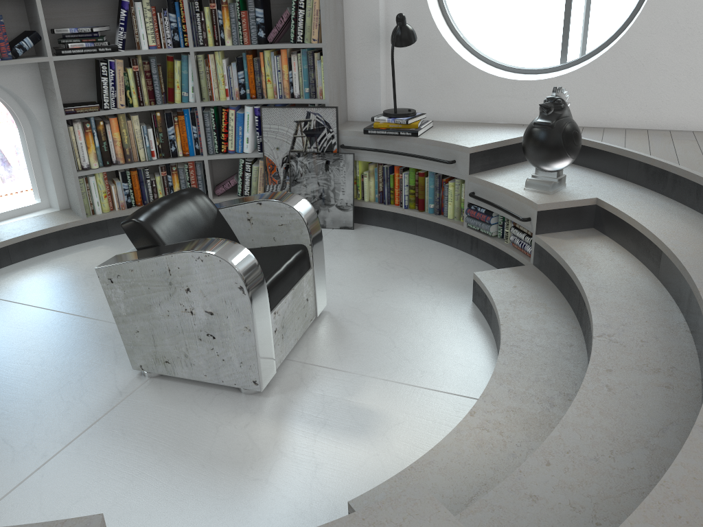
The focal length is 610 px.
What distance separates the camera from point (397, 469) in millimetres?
2163

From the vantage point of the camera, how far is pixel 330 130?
14.2 ft

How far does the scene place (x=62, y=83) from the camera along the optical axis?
428cm

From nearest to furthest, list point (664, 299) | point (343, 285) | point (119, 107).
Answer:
point (664, 299)
point (343, 285)
point (119, 107)

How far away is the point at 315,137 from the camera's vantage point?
14.3 feet

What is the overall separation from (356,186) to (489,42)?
68.4 feet

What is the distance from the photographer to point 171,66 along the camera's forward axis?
4.30 m

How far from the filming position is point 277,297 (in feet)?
8.80

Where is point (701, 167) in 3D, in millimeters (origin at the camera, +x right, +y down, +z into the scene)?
(1781, -395, 3099)

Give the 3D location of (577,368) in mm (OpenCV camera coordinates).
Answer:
(888, 487, 2397)

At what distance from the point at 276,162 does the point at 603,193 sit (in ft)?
7.46

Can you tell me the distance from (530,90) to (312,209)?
2019 millimetres

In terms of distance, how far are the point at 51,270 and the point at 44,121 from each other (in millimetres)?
1125

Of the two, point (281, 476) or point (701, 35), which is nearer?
point (281, 476)

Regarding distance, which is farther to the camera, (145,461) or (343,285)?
(343,285)

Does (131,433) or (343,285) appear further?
(343,285)

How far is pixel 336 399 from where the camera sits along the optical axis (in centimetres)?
256

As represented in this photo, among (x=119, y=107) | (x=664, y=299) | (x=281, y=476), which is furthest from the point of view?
(x=119, y=107)

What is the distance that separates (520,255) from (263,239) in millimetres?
1451

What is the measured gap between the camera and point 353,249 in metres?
4.07

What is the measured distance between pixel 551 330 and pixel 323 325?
3.70ft

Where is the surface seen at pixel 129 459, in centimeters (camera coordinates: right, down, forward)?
(-83, 80, 226)

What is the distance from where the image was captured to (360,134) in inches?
168
